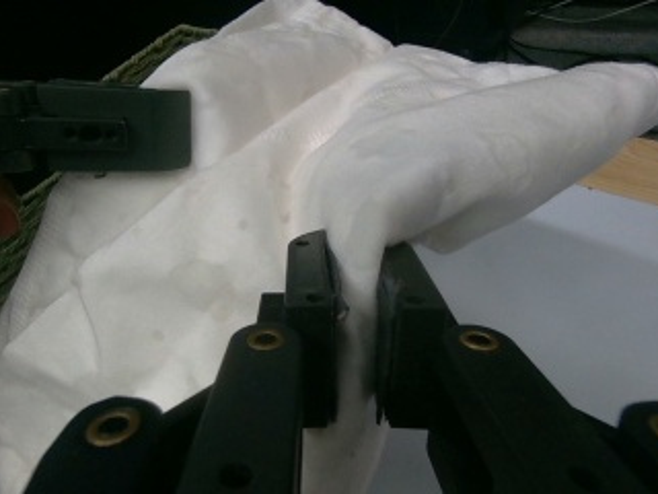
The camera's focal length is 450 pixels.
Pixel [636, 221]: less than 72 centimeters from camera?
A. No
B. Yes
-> B
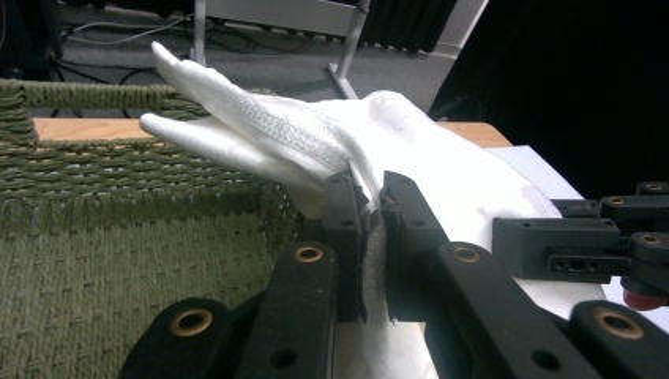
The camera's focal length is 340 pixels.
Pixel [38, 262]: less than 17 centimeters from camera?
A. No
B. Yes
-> A
